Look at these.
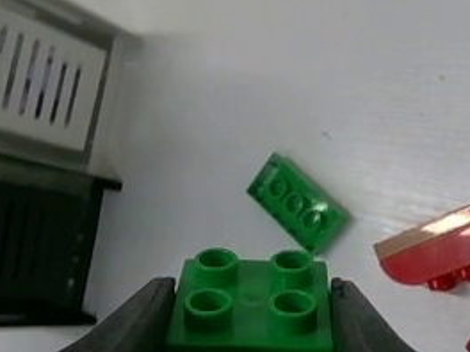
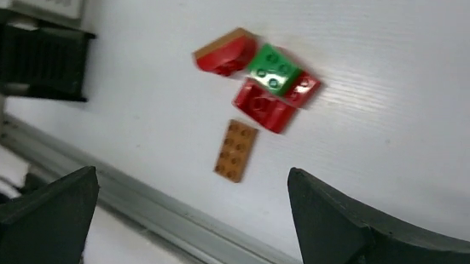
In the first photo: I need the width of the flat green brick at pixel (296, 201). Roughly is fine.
about 3 cm

